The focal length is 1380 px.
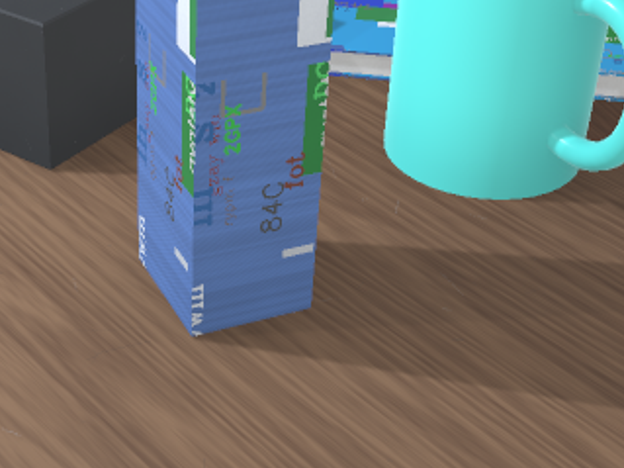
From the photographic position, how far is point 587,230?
1.571 feet

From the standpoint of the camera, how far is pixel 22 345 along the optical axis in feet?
1.332

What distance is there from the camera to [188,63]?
0.369 meters

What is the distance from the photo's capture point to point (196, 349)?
41.0 cm

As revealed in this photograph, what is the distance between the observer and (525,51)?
18.16 inches
